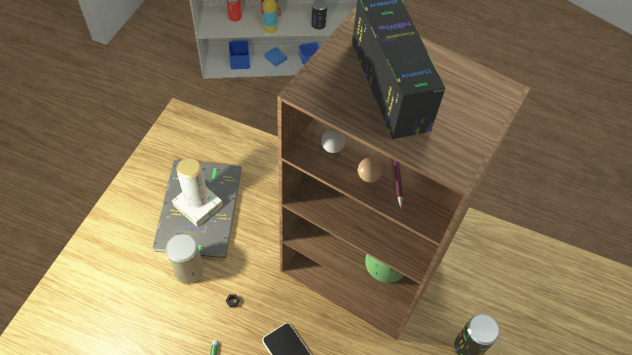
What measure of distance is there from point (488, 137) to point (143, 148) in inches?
38.50

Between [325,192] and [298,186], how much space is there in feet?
0.173

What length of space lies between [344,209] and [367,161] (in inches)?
7.54

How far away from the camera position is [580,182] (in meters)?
2.683

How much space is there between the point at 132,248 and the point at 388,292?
23.72 inches

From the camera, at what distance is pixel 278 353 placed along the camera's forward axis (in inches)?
50.22

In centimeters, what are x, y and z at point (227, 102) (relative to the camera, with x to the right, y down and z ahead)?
(-40.9, -34.6, 283.9)

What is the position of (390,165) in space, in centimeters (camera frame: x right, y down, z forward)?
(12.4, -1.9, 100.4)

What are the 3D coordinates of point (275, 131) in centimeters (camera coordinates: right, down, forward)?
(-18.4, -20.6, 276.0)

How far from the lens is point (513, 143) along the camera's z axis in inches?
109.66

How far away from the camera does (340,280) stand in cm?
137.4

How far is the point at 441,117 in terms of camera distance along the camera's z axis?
87.1cm

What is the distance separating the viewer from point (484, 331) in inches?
47.35

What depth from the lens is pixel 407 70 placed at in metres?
0.791

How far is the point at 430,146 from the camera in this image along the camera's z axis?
0.842 meters

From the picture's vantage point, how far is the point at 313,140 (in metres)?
1.025

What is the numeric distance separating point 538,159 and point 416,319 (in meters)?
1.656
